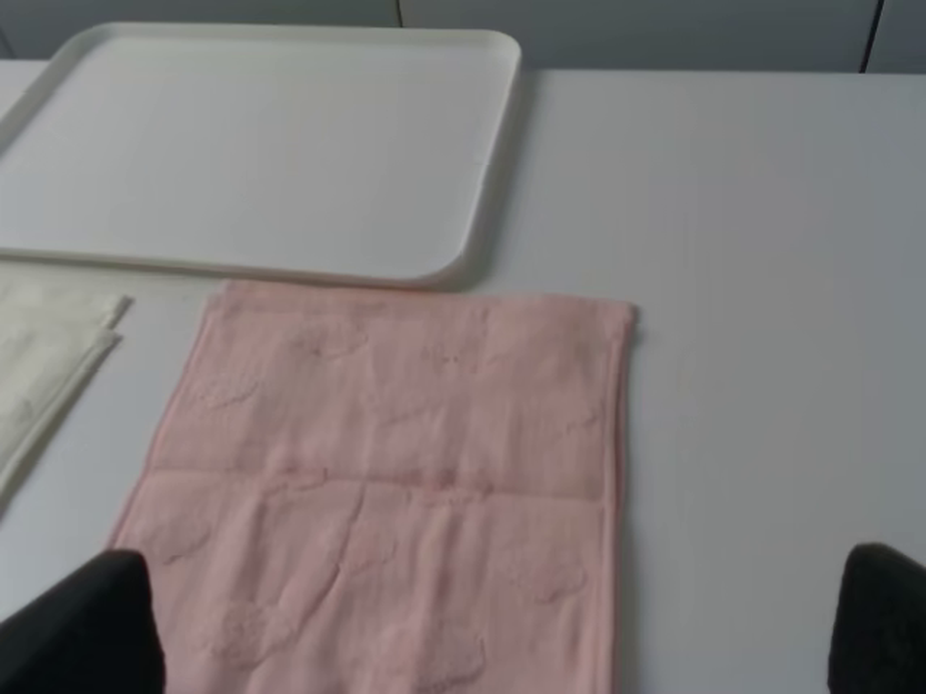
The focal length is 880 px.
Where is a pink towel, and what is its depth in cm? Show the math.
Location: (405, 479)
Endpoints: (138, 484), (615, 507)
Apparent span = sqrt((615 - 138)**2 + (507 - 484)**2) = 478 px
Physical span ~ 23.2 cm
Distance = focal length * physical span / apparent span = 880 * 23.2 / 478 = 42.7 cm
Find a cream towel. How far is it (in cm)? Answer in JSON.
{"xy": [42, 360], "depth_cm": 49.3}
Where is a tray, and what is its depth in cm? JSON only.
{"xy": [259, 143], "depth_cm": 60.1}
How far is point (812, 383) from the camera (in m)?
0.439
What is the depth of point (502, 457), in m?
0.422
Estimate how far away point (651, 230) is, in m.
0.521
